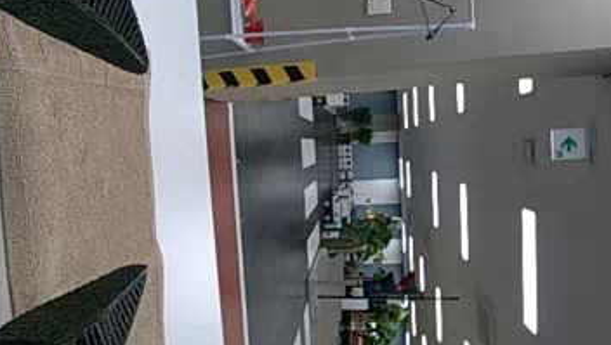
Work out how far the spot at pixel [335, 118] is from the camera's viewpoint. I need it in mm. 8371 mm
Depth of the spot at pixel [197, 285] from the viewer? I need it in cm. 49.6 cm
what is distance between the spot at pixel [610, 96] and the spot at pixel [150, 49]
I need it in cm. 304.5 cm
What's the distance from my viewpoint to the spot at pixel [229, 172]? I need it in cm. 297.5 cm
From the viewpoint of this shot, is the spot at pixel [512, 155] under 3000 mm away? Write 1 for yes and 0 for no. 0
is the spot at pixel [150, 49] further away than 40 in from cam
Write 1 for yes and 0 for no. 0
